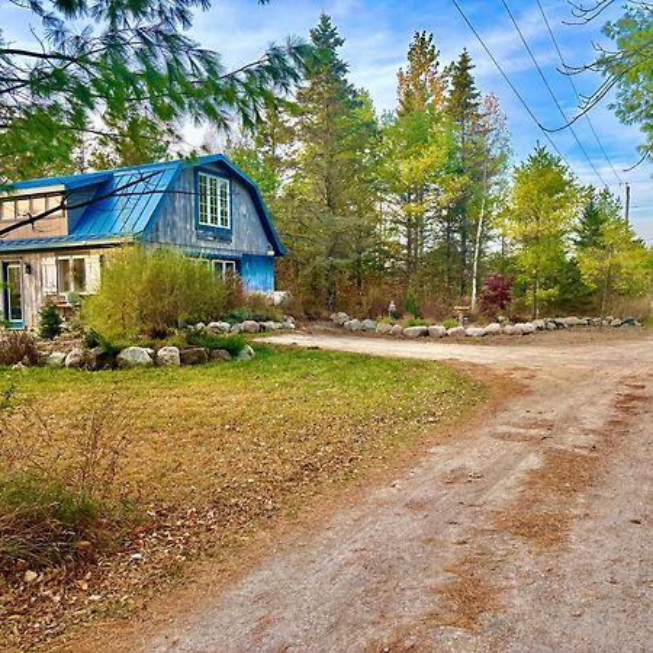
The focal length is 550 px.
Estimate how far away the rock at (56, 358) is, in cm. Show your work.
Endpoints: (46, 359), (65, 359)
Physical span ~ 31.8 cm
Span in the image = 65 - 46 = 19 px
Distance from the camera = focal length * physical span / span in the image = 550 * 31.8 / 19 = 920.5 cm
